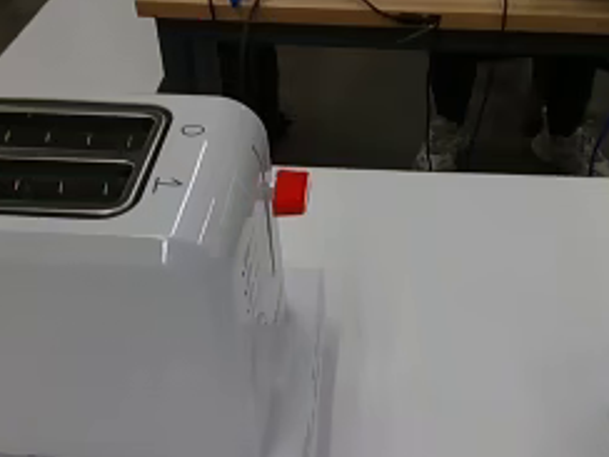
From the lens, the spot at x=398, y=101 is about 255 centimetres away.
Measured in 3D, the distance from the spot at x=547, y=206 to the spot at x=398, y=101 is 186 centimetres.
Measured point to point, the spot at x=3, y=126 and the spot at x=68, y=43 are 127 centimetres apart.
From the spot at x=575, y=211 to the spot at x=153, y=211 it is 49 centimetres.
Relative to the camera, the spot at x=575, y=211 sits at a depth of 73 centimetres.
